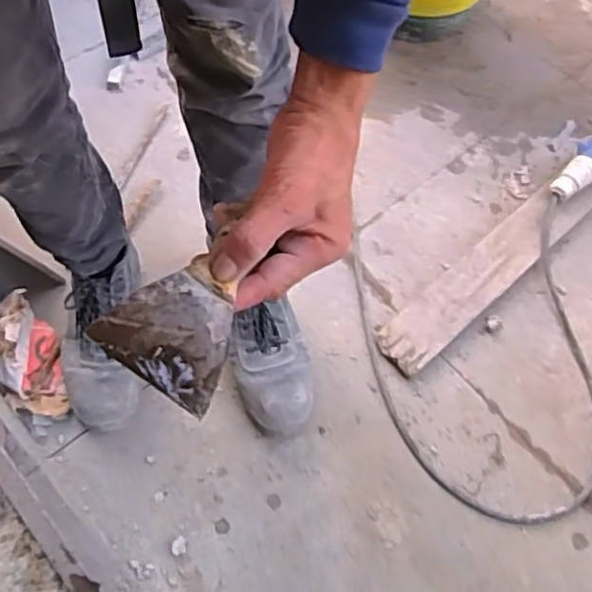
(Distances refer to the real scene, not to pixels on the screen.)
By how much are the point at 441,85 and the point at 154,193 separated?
613 mm

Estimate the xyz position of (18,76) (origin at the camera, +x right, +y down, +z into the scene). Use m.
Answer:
(-0.224, -0.178, 0.518)

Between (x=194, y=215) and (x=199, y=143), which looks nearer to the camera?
(x=199, y=143)

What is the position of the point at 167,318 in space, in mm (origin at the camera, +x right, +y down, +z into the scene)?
(-71, 12, 362)

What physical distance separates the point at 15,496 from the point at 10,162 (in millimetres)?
296

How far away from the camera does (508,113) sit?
127.6 centimetres

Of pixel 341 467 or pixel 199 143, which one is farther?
pixel 341 467

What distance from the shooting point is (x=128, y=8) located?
57.5cm

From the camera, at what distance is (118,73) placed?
1192 mm

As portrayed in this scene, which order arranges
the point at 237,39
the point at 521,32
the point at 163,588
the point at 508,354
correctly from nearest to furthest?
1. the point at 237,39
2. the point at 163,588
3. the point at 508,354
4. the point at 521,32

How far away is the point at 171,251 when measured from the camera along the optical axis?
1.059m

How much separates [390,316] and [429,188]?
0.955 ft

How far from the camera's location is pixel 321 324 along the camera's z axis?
102.6cm

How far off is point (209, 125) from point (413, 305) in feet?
1.558

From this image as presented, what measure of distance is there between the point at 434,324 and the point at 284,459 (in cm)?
31.2

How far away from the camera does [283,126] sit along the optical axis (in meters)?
0.400

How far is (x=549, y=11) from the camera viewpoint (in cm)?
142.7

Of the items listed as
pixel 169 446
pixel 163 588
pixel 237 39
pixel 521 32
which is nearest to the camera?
pixel 237 39

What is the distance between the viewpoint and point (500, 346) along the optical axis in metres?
1.038

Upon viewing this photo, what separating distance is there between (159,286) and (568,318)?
870 millimetres

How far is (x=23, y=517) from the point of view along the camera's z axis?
48.1 centimetres

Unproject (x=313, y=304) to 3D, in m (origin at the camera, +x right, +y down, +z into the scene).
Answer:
(0.026, 0.012, 1.039)

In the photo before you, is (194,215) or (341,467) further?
(194,215)
